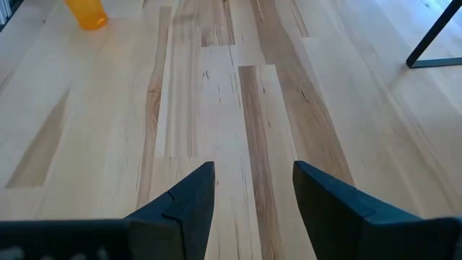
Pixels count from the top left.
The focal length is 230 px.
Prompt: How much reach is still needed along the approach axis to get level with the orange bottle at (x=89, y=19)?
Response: 0.238 metres.

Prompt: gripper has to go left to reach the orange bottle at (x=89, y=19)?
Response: Yes.

